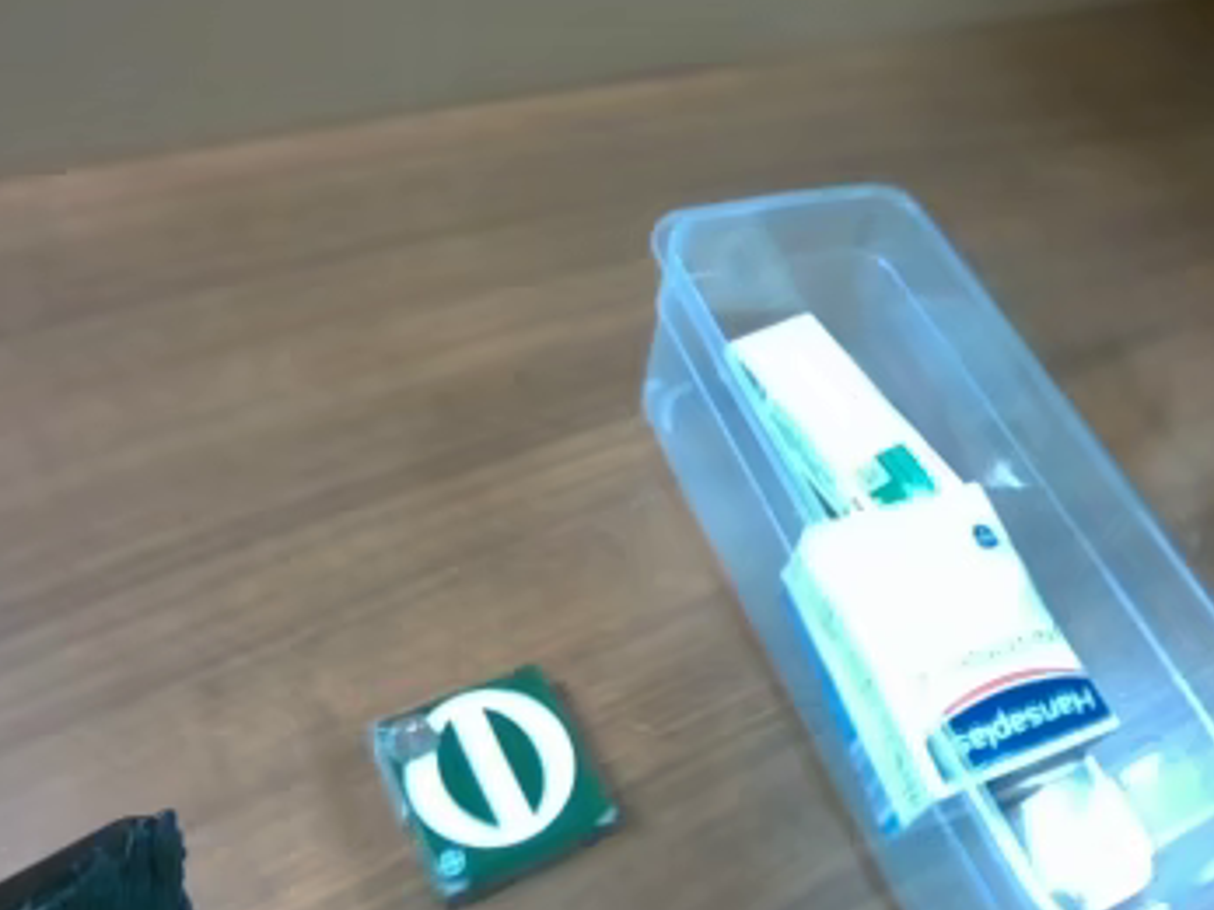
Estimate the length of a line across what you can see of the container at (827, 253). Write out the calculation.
True size ~ 15.5 cm
Edges: (773, 667), (1118, 474)
Size in pixels = sqrt((1118 - 773)**2 + (667 - 474)**2) = 395 px
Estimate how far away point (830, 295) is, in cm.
54.9
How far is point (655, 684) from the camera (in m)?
0.453
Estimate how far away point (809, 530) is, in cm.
42.2
